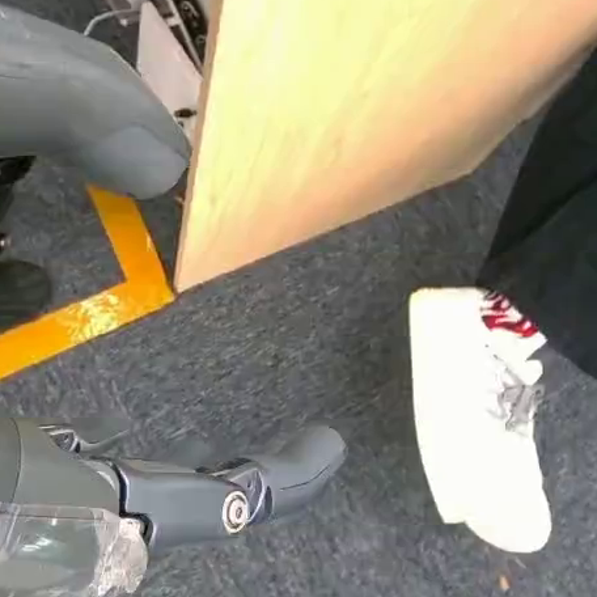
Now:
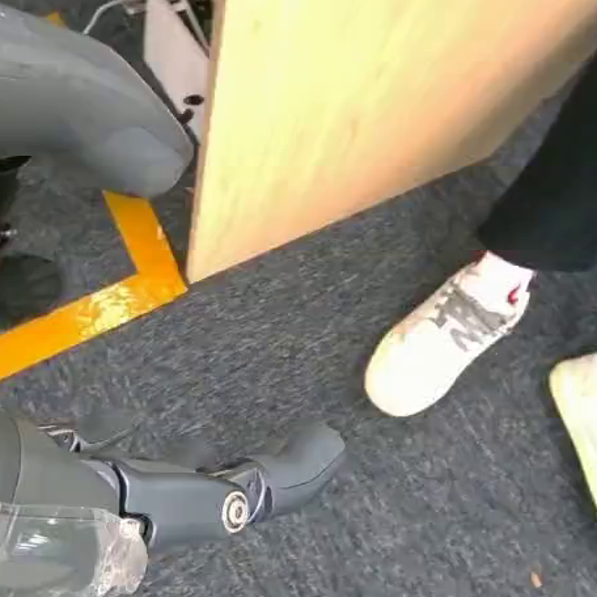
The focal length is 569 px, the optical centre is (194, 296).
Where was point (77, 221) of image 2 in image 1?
[68, 229]
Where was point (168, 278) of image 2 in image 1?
[156, 286]
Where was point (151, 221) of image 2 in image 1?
[140, 231]
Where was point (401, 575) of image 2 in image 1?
[376, 578]
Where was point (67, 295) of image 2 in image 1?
[57, 301]
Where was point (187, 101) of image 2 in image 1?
[178, 114]
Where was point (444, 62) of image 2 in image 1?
[425, 87]
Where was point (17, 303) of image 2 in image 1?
[7, 308]
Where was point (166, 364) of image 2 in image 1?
[153, 370]
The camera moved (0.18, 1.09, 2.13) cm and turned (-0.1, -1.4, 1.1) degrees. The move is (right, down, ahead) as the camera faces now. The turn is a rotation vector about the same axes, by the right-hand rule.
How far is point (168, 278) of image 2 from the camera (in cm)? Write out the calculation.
In image 1: (156, 286)
Lens distortion: small
Corrected for the turn = (156, 286) rotated by (0.1, 1.4, -1.1) degrees = (170, 286)
Parallax in y = 286 − 278 = 8 px, too small to triangulate
Estimated depth ≈ 84.9 cm
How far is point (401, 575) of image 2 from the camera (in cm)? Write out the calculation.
In image 1: (376, 578)
Lens distortion: small
Corrected for the turn = (376, 578) rotated by (0.1, 1.4, -1.1) degrees = (397, 575)
Parallax in x = 397 − 401 = -4 px, too small to triangulate
Estimated depth ≈ 74.3 cm
